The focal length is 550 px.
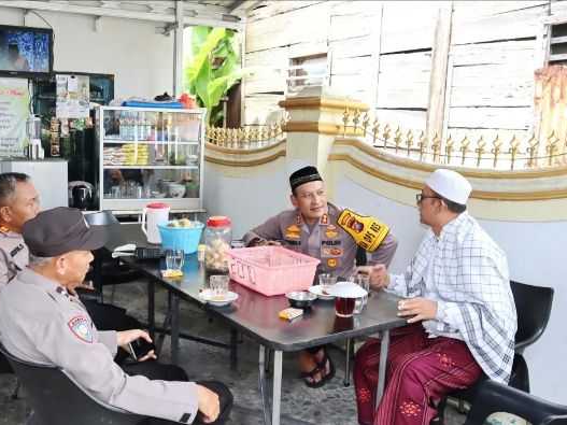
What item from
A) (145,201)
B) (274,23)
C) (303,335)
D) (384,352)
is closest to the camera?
(303,335)

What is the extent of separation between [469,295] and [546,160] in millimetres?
2146

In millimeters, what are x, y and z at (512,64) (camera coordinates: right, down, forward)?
(1953, -1269, 4864)

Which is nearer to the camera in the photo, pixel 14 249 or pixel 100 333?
pixel 100 333

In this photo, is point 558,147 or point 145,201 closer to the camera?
point 558,147

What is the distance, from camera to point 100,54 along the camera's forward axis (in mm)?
6395

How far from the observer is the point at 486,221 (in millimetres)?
3195

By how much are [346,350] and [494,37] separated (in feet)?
10.2

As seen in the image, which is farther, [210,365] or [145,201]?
[145,201]

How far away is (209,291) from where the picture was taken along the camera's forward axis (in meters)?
2.38

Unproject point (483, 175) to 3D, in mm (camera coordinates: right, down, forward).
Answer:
(1113, -204, 3164)

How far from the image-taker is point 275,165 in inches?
195

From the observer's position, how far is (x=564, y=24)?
4.53 m

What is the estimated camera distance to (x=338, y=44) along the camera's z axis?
654cm

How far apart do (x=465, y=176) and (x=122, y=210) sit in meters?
3.84

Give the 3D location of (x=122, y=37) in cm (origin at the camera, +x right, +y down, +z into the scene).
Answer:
(-193, -209, 650)

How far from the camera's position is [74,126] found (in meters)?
6.33

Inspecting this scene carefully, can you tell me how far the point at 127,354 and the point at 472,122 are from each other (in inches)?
153

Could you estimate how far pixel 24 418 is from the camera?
2955 mm

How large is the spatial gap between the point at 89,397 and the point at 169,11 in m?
5.65

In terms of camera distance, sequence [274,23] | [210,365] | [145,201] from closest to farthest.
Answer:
[210,365]
[145,201]
[274,23]

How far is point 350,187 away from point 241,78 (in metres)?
4.56

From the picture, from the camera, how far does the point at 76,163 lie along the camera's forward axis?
21.2ft
